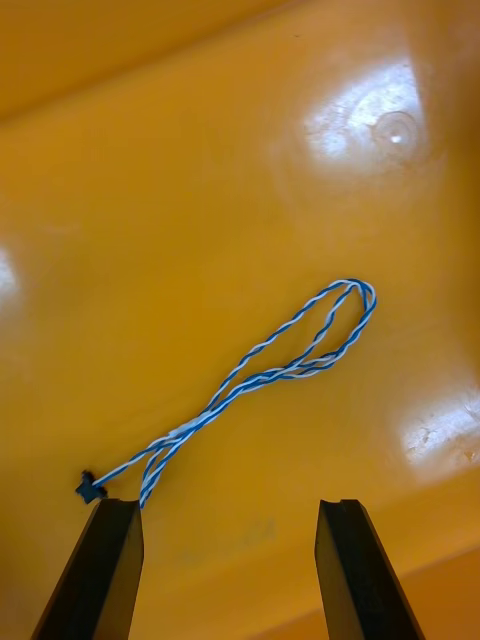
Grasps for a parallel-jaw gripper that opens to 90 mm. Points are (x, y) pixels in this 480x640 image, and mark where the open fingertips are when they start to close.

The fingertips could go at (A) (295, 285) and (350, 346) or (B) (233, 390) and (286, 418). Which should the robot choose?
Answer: A

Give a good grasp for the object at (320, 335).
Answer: [[289, 309], [341, 343]]

